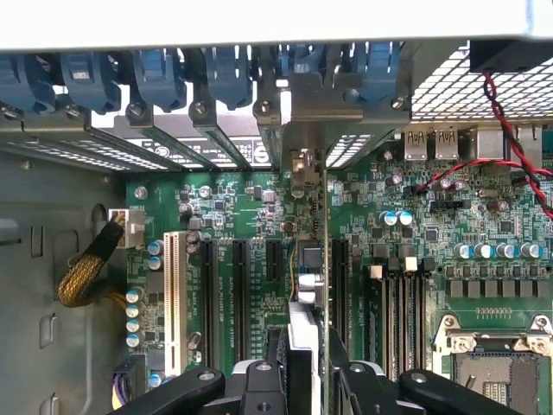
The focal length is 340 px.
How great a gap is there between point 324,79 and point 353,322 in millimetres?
160

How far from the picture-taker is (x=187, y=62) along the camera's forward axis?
9.9cm

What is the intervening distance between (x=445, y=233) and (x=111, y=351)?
0.725 ft

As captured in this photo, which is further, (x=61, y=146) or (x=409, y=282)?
(x=409, y=282)

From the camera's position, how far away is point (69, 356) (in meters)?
0.174

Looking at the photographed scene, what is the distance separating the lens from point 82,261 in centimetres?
15.1

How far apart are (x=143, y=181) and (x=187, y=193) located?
0.029m

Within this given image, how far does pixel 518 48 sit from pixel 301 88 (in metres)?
0.053

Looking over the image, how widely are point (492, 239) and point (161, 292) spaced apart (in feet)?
0.696

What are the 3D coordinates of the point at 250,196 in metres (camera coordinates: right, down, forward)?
(-0.016, -0.009, 0.217)

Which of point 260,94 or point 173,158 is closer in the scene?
point 260,94

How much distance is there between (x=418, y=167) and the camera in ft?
0.697

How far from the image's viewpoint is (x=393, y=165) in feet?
0.698

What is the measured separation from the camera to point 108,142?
13.1 cm

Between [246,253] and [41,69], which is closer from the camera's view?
[41,69]

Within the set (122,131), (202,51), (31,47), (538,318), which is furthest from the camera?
(538,318)

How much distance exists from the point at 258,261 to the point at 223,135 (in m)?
0.111

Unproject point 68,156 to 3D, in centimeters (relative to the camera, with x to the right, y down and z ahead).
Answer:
(-9.0, -2.4, 14.6)

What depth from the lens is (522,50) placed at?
74mm

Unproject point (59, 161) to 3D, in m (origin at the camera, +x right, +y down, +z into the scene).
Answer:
(-0.098, -0.023, 0.153)

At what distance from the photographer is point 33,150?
5.08 inches

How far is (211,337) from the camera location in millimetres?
215

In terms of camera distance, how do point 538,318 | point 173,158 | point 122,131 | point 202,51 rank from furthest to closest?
point 538,318, point 173,158, point 122,131, point 202,51
